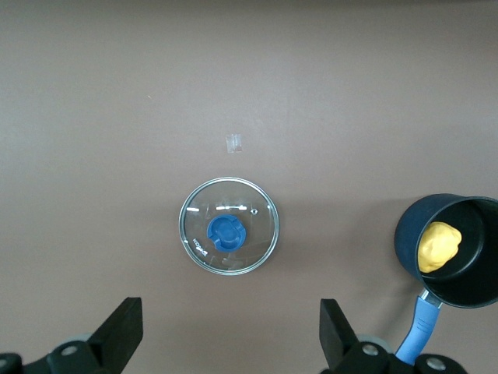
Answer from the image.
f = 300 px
estimated width of the lid seen at column 229, row 236 (m): 0.17
Euclidean distance the potato seen at column 440, row 246 to the pot seen at column 410, row 234 (m): 0.05
the pot seen at column 410, row 234 camera range (m): 0.47
